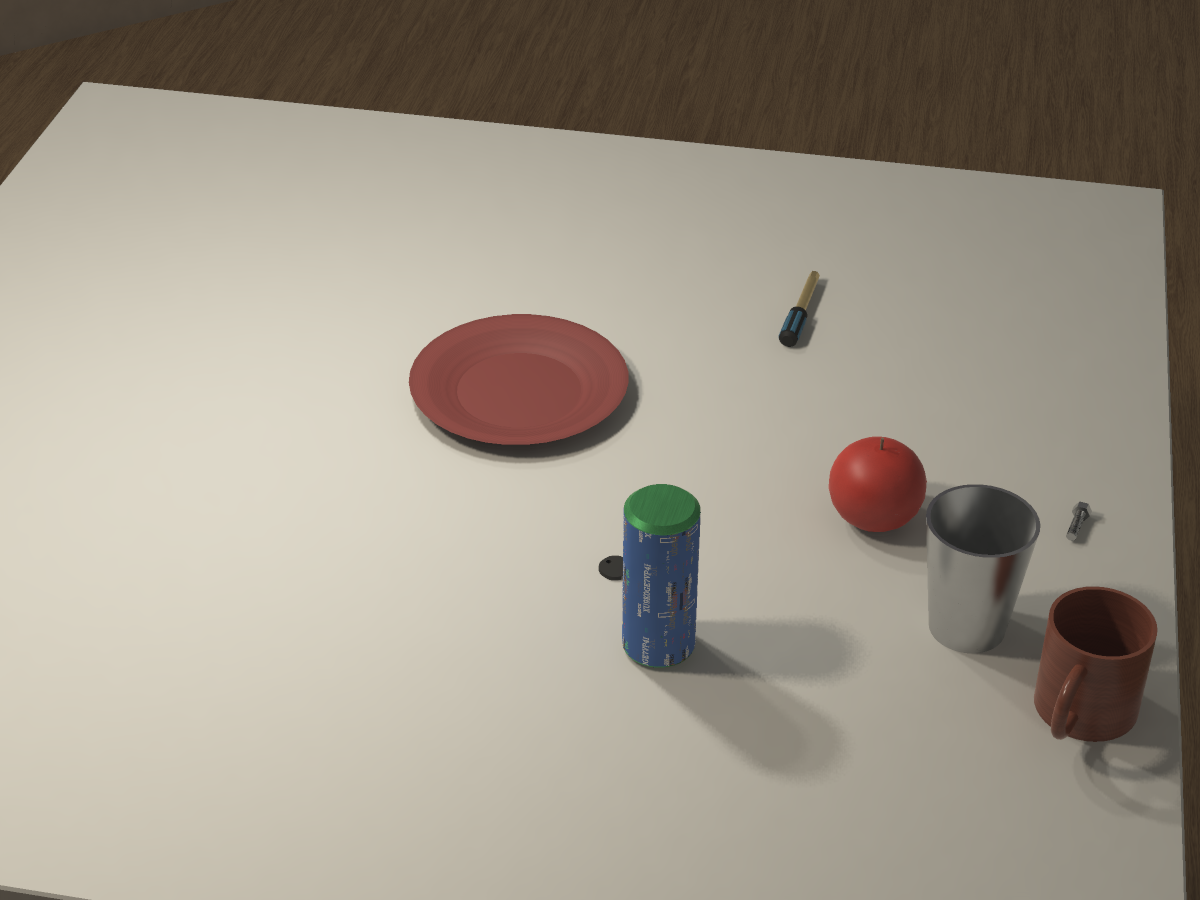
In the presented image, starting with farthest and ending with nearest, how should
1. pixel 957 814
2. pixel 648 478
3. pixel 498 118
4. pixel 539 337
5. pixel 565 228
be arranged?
pixel 498 118 → pixel 565 228 → pixel 539 337 → pixel 648 478 → pixel 957 814

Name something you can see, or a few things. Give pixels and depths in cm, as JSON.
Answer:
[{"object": "bolt", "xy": [1078, 518], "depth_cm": 161.8}, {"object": "screwdriver", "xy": [798, 313], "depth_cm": 182.2}]

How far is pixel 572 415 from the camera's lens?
1.72 m

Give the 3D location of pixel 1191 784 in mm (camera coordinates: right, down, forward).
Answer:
(698, 395, 2468)

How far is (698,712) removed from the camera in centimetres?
146.8

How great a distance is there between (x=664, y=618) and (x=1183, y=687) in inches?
52.24

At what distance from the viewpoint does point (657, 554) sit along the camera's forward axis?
56.31 inches

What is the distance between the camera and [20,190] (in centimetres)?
201.2

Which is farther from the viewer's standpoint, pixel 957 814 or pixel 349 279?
pixel 349 279

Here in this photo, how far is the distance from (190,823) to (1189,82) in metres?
2.92

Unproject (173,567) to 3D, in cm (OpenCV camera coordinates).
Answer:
(-32.3, 8.9, 158.6)

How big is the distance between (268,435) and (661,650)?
0.42 metres

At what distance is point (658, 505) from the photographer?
1.44 metres

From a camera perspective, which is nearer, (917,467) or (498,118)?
(917,467)

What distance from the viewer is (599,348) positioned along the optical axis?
5.856 ft

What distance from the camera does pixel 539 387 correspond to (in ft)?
5.77

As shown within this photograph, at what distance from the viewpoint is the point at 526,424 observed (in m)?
1.72

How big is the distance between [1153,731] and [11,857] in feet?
2.55
